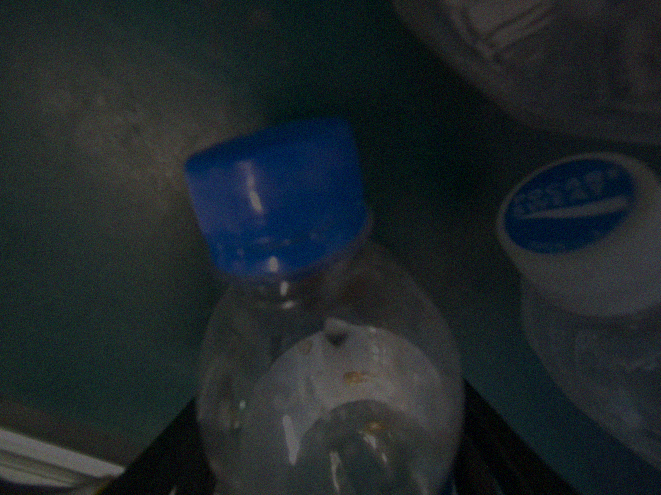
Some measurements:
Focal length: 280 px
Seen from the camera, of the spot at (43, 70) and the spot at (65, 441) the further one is the spot at (65, 441).
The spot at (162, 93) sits 6.9 centimetres from the camera.
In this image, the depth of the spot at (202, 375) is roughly 6.7 centimetres.
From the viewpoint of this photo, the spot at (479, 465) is 7.3 centimetres away.
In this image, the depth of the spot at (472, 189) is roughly 9.5 centimetres.
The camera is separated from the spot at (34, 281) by 8.6 centimetres.
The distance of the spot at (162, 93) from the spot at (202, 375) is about 6.6 centimetres.
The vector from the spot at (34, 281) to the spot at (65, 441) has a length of 7.2 centimetres.
